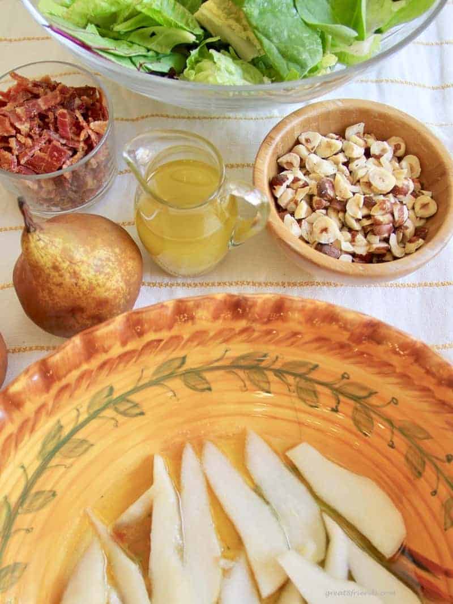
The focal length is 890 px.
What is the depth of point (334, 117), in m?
0.561
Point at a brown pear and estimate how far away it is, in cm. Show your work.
Location: (75, 271)
Opposite edges: (12, 273), (142, 270)
Span in the image = √((142 − 12)² + (273 − 270)²) = 130 px
Physical span ≈ 7.1 cm
Distance from the camera = focal length × physical span / span in the image = 890 × 7.1 / 130 = 48.6 cm
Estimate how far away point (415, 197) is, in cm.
54.6
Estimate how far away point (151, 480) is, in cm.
47.6
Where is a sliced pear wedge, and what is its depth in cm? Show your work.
Location: (247, 519)
Opposite edges: (209, 443), (281, 585)
Span in the image = √((281 − 209)² + (585 − 443)²) = 159 px
Physical span ≈ 8.3 cm
Distance from the camera = focal length × physical span / span in the image = 890 × 8.3 / 159 = 46.5 cm
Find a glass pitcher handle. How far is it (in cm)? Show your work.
Location: (248, 223)
Opposite edges: (246, 240), (248, 184)
Span in the image = √((248 − 246)² + (240 − 184)²) = 56 px
Physical span ≈ 3.2 cm
Distance from the camera = focal length × physical span / span in the image = 890 × 3.2 / 56 = 50.9 cm
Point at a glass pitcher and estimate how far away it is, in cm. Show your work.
Location: (189, 202)
Opposite edges: (144, 133), (225, 254)
Span in the image = √((225 − 144)² + (254 − 133)²) = 146 px
Physical span ≈ 8.5 cm
Distance from the camera = focal length × physical span / span in the image = 890 × 8.5 / 146 = 51.8 cm
